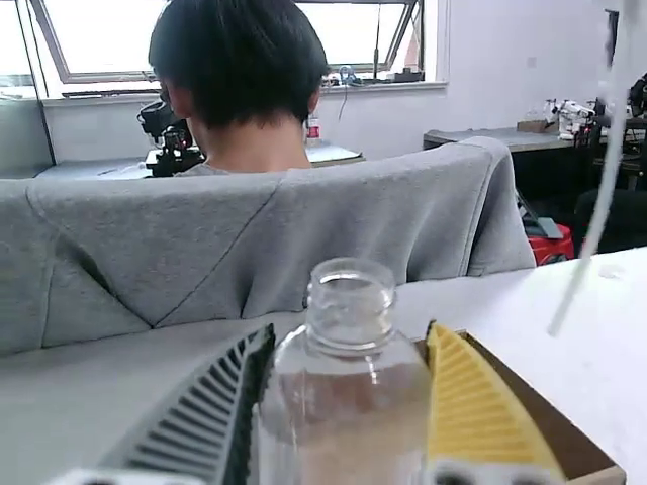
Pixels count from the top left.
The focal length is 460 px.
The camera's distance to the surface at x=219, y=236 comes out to 14 in.
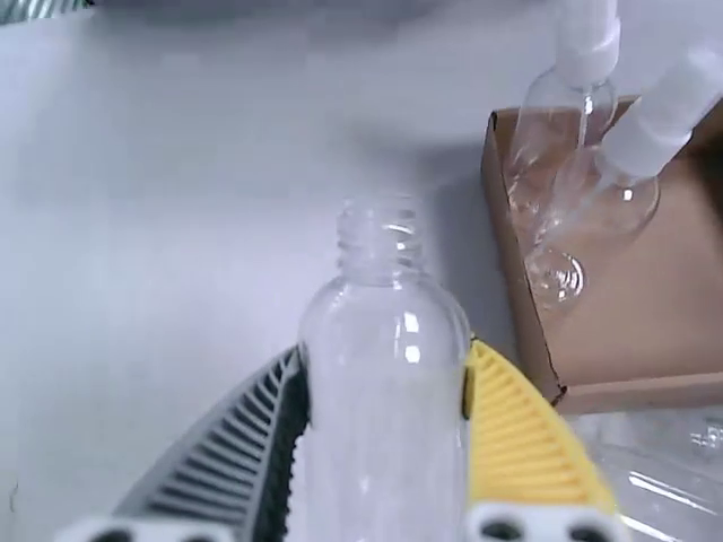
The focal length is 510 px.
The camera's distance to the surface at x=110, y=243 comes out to 12 in.
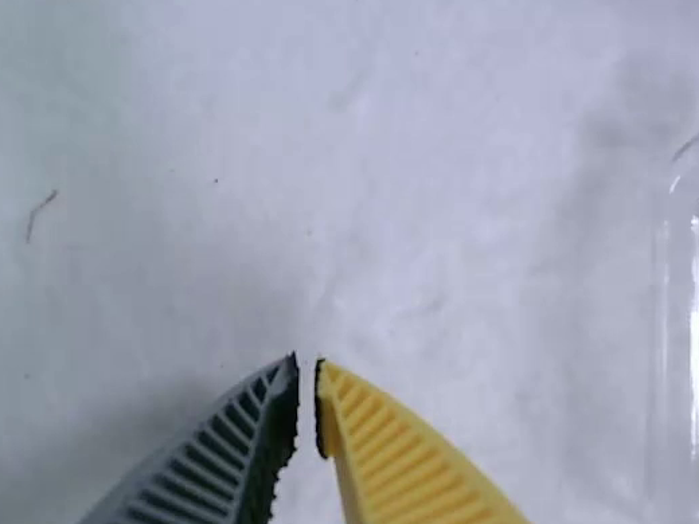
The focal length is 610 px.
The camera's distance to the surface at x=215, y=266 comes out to 6 in.
